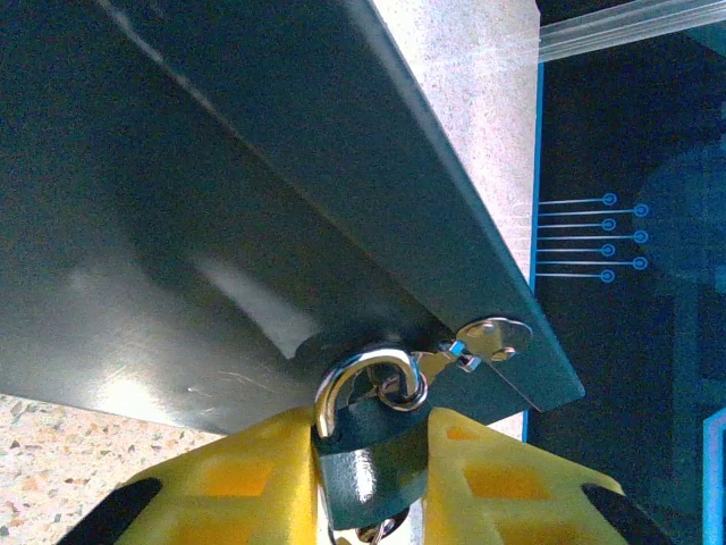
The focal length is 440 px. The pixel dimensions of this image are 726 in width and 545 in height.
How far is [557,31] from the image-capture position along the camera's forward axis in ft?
2.168

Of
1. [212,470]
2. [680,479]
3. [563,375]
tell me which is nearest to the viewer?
[212,470]

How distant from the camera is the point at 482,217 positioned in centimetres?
6.2

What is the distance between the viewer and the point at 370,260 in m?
0.070

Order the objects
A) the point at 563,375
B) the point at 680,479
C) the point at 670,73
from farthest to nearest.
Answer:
1. the point at 670,73
2. the point at 680,479
3. the point at 563,375

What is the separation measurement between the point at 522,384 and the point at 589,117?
0.676 m

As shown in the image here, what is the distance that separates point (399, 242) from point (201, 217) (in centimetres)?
2.7

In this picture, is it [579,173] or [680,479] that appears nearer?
[680,479]

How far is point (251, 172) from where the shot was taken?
0.176 feet

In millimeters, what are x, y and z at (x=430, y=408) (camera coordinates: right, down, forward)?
(13, 26, 86)

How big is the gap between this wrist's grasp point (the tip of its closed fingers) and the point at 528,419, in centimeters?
63.1

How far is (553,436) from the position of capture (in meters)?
0.625

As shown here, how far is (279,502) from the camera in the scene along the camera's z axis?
0.190 feet

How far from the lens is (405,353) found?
0.081 metres

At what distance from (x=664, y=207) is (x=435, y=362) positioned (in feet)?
2.113

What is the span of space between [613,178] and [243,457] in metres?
0.693

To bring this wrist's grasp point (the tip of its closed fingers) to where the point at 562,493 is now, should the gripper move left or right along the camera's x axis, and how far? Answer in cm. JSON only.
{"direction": "right", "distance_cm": 2.6}

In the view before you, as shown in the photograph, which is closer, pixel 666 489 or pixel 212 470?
pixel 212 470

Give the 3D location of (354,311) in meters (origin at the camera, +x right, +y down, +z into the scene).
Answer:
(-0.001, 0.007, 0.077)

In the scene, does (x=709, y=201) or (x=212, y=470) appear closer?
(x=212, y=470)

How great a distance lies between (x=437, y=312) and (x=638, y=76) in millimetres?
729

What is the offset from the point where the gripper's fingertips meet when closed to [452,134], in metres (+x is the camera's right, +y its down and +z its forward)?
(0.074, -0.151, 0.282)

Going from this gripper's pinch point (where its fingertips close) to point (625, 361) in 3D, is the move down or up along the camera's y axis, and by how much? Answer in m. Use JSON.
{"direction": "down", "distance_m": 0.087}

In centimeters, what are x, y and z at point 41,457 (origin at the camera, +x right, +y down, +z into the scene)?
(-9.4, 5.4, 12.7)

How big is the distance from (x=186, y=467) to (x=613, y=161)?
0.710 m

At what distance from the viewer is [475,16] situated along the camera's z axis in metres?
0.419

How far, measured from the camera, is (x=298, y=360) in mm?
86
